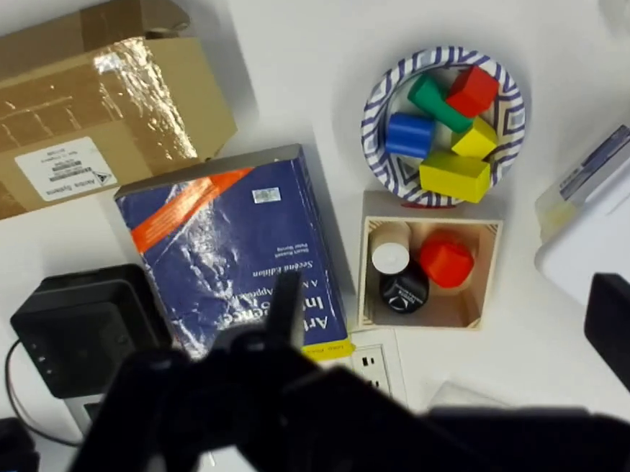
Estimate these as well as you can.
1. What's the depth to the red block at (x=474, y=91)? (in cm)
45.4cm
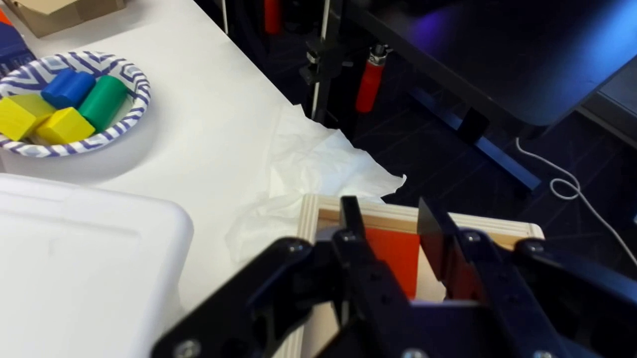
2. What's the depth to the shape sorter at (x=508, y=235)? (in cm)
20.5cm
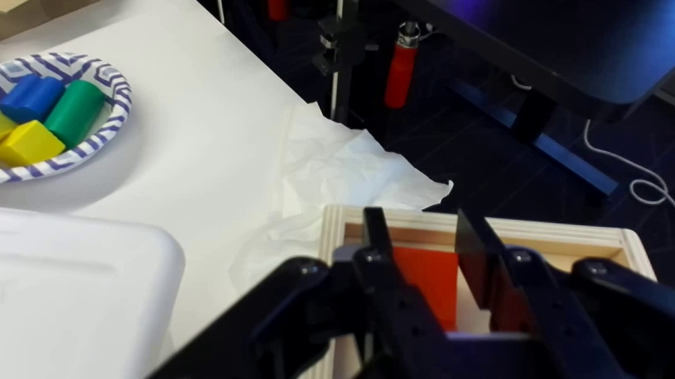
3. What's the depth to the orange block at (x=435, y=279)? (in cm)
15.5cm
